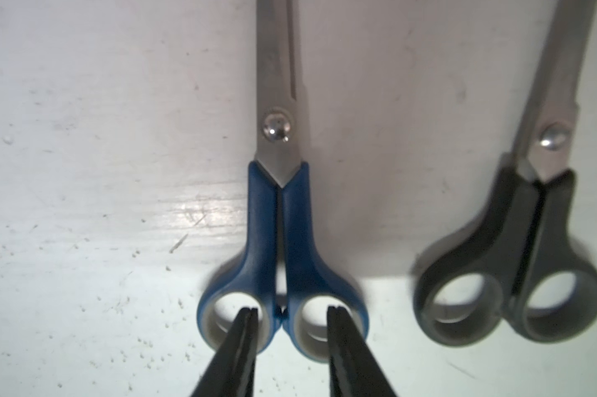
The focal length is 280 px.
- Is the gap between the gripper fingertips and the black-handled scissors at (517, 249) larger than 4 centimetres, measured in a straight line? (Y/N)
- Y
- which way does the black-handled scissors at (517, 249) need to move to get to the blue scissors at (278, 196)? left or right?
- Left
